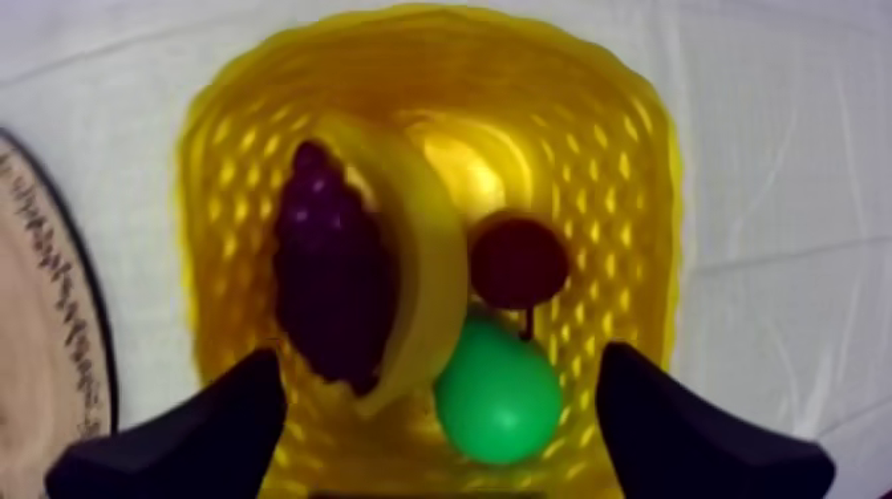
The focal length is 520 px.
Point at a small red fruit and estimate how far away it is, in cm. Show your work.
Pixel: (522, 259)
Edge pixels: (473, 241), (554, 294)
Apparent span = sqrt((554 - 473)^2 + (294 - 241)^2) = 97 px
True span ≈ 4.6 cm
Depth = focal length * true span / apparent span = 520 * 4.6 / 97 = 24.7 cm
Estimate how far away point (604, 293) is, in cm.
23.0
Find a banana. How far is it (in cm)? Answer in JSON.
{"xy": [422, 272], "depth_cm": 22.6}
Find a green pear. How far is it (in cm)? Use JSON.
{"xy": [498, 398], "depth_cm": 22.6}
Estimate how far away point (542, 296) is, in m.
0.24
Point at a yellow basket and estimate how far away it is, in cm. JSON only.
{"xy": [232, 159], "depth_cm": 17.4}
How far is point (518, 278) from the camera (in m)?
0.24
